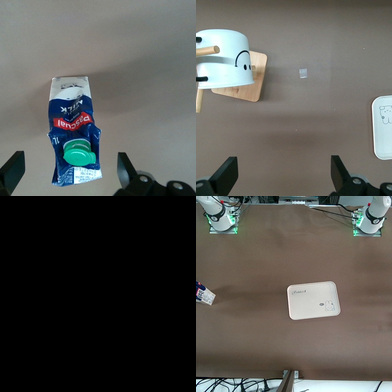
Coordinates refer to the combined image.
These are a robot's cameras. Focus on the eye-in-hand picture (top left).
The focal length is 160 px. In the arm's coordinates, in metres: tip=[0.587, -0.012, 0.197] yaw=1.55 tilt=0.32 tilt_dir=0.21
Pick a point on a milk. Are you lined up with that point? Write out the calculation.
Milk: at (73, 122)
Where the gripper would land: (72, 153)
Offset right in the image ~ 0.003 m
Offset up in the image ~ 0.012 m
Image right, in the arm's axes = (cos(yaw), sin(yaw)) = (cos(1.55), sin(1.55)) = (0.021, 1.000)
Image up, in the arm's axes = (-sin(yaw), cos(yaw)) = (-1.000, 0.021)
Move = offset right * image right + offset up * image up = 0.003 * (0.021, 1.000) + 0.012 * (-1.000, 0.021) = (-0.012, 0.003) m
Target = tip + move = (0.587, -0.012) + (-0.012, 0.003) = (0.575, -0.009) m
Distance to move = sqrt((-0.012)**2 + 0.003**2) = 0.012 m
Lined up (within 0.02 m)? 0.012 < 0.02, so yes
